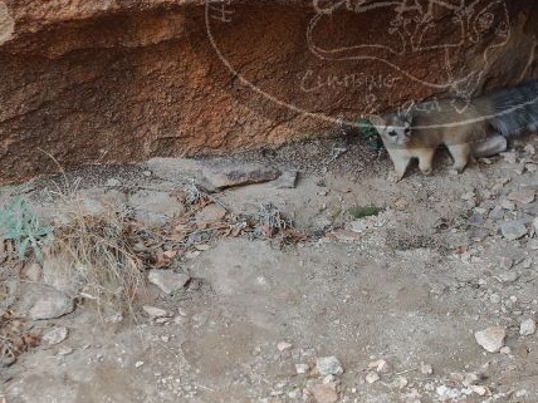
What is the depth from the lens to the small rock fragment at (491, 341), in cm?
384.1
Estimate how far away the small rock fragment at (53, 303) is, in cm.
377.7
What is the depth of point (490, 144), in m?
5.008
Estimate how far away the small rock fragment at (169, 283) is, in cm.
394.2
